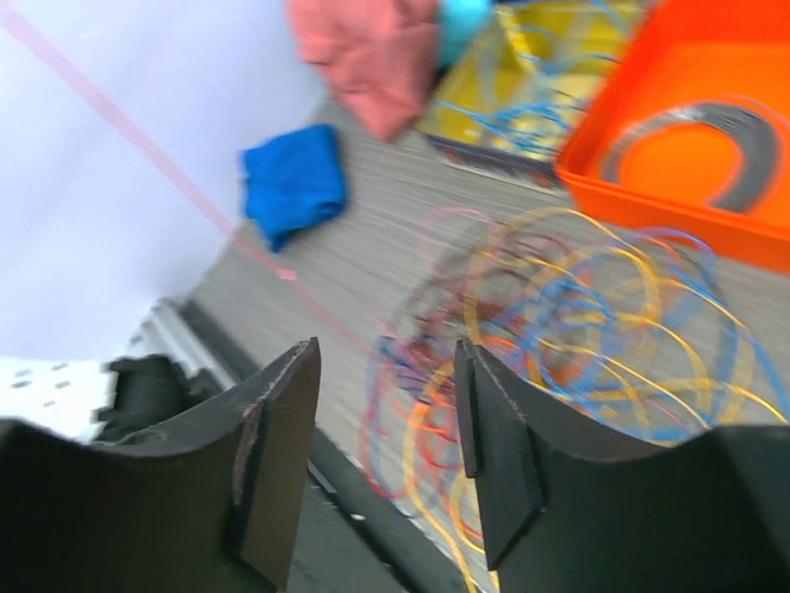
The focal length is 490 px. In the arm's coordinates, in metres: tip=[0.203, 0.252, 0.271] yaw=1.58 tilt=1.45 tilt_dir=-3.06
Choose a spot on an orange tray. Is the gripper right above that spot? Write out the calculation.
Orange tray: at (700, 50)
Where the gripper would land: (598, 484)
Error right in the image ≈ 0.162 m
Error up in the image ≈ 0.335 m
Image right, in the arm's axes = (cos(yaw), sin(yaw)) = (cos(1.58), sin(1.58)) = (-0.009, 1.000)
Image up, in the arm's axes = (-sin(yaw), cos(yaw)) = (-1.000, -0.009)
Move = error right × image right + error up × image up = 0.162 × (-0.009, 1.000) + 0.335 × (-1.000, -0.009) = (-0.336, 0.159) m
Goal = tip + move = (0.203, 0.252) + (-0.336, 0.159) = (-0.133, 0.411) m
Length of the move = √((-0.336)² + 0.159²) = 0.372 m
Lined up (within 0.02 m)? 0.372 ≥ 0.02, so no
